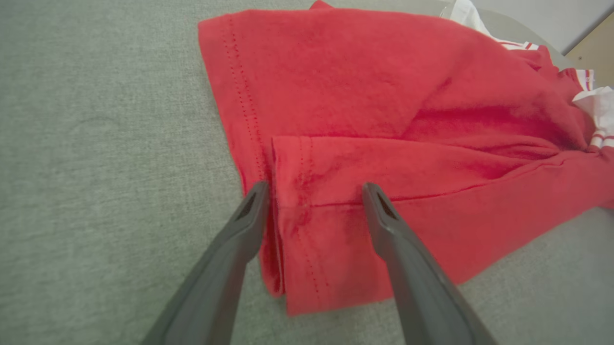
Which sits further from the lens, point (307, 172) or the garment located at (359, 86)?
garment located at (359, 86)
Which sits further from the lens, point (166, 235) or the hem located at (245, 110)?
hem located at (245, 110)
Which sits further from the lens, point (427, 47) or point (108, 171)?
point (427, 47)
